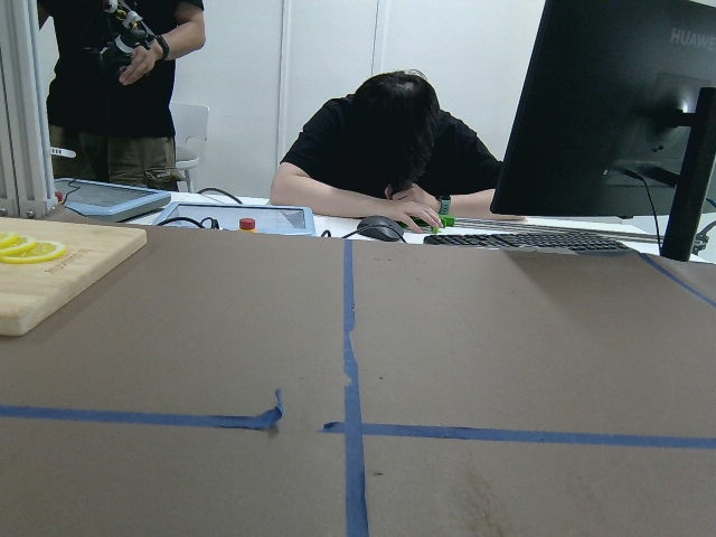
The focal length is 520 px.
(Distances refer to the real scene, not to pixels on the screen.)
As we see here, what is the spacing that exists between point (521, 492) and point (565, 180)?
587mm

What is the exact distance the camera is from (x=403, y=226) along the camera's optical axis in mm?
1163

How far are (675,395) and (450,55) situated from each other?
2.298 meters

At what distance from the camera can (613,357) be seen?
42.4cm

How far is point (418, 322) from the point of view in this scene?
45.6 cm

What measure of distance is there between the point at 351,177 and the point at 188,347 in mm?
930

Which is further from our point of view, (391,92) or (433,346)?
(391,92)

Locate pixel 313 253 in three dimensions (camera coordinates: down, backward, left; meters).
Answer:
(-0.016, -0.616, 0.054)

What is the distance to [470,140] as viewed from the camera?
1.315 metres

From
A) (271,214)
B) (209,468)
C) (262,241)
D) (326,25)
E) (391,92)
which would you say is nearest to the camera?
(209,468)

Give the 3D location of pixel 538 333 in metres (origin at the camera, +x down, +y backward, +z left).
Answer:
(0.059, -0.454, -0.157)

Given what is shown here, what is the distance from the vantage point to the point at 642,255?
2.343ft

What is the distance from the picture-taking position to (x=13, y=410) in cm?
29.6

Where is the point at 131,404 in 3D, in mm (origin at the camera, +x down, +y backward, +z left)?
(83, -311, 137)

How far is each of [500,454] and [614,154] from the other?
2.028 feet

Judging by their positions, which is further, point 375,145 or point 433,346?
point 375,145

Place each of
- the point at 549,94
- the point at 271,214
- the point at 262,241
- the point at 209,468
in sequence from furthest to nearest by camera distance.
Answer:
the point at 271,214 > the point at 549,94 > the point at 262,241 > the point at 209,468

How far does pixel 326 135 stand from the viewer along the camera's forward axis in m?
1.259

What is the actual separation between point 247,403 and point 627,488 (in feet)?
0.725

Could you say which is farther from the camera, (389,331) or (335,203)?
(335,203)

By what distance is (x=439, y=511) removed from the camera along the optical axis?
25.2cm

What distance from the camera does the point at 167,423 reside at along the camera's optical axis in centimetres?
29.8

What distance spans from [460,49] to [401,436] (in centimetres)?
240.3
